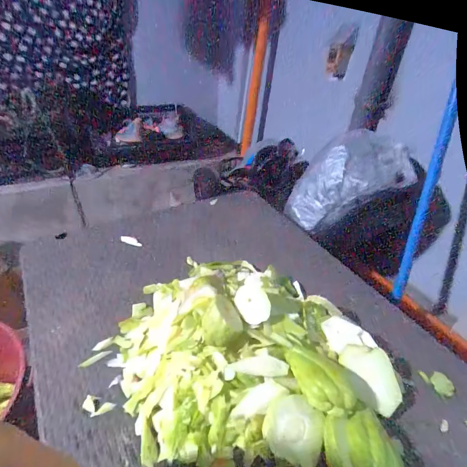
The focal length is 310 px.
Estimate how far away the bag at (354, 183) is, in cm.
103.8
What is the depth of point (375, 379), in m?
0.522
